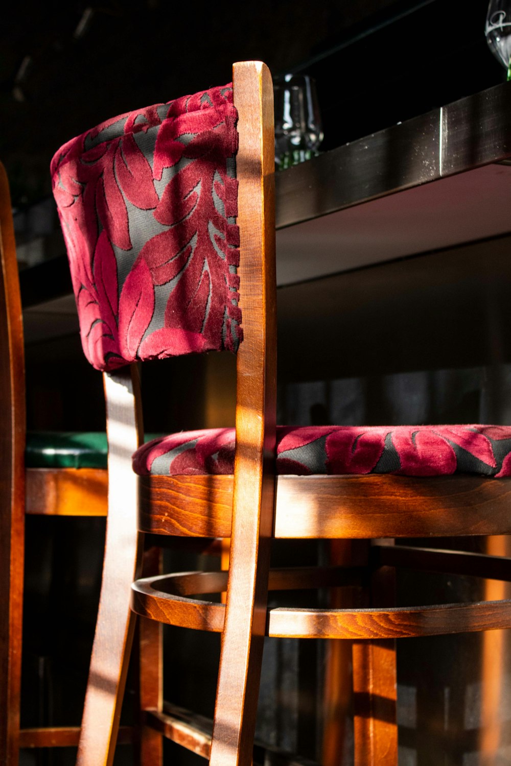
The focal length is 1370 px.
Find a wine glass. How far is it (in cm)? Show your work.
Location: (296, 119)
Opposite edges: (296, 74), (296, 163)
Size in pixels = 163 - 74 = 89 px
Physical size: about 14.9 cm
Distance = focal length * physical size / size in pixels = 1370 * 14.9 / 89 = 229.4 cm
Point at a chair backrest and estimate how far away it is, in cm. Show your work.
Location: (155, 230)
Opposite edges: (145, 358), (162, 105)
Size in pixels = sqrt((162 - 145)^2 + (358 - 105)^2) = 254 px
Physical size: about 26.2 cm
Distance = focal length * physical size / size in pixels = 1370 * 26.2 / 254 = 141.3 cm
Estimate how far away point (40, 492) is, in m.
1.859
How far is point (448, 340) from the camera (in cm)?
192.5
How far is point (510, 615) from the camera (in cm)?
138.7
